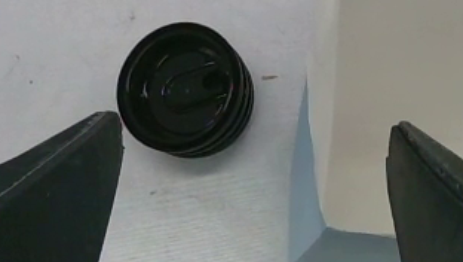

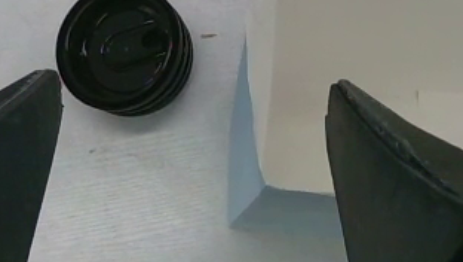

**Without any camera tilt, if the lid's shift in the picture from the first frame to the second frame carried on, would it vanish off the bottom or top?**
top

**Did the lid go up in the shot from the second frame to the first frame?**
no

